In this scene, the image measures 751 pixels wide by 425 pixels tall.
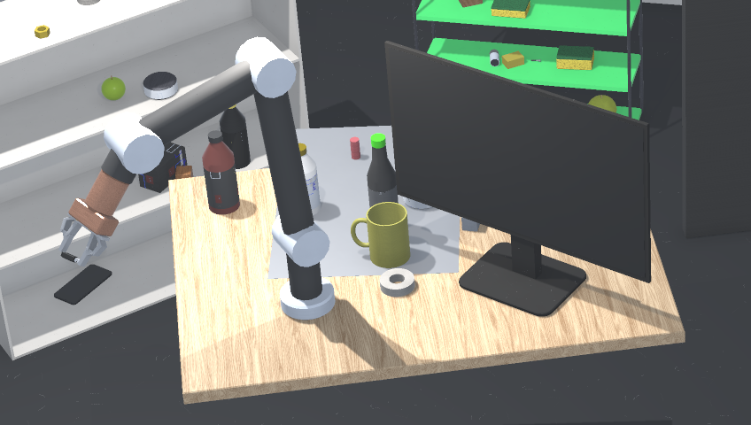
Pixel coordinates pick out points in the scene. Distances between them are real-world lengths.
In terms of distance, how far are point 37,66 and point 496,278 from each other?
5.746 ft

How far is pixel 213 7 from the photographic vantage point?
6.534 m

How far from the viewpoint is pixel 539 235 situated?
4974 millimetres

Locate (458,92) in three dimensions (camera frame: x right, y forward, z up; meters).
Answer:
(0.161, 4.899, 0.234)

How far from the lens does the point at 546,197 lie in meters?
4.905

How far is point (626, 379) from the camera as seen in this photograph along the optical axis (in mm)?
6190

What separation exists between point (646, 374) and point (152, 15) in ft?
5.108

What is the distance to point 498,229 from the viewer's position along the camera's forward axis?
16.532 ft

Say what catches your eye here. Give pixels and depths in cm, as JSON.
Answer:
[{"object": "monitor", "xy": [522, 175], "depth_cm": 491.5}, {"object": "cylinder", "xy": [355, 148], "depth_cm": 545.6}]

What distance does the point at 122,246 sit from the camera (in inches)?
266.43

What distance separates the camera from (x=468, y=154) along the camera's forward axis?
497.5cm

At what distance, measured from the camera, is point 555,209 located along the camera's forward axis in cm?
490.8

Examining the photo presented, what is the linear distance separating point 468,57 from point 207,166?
1.932m

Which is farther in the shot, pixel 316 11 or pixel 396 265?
pixel 316 11

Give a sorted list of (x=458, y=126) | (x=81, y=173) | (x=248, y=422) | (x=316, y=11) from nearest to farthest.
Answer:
1. (x=458, y=126)
2. (x=248, y=422)
3. (x=81, y=173)
4. (x=316, y=11)

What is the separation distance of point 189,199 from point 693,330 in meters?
1.552

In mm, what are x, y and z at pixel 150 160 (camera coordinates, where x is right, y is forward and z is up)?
(-416, 4661, 96)

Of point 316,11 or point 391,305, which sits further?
point 316,11
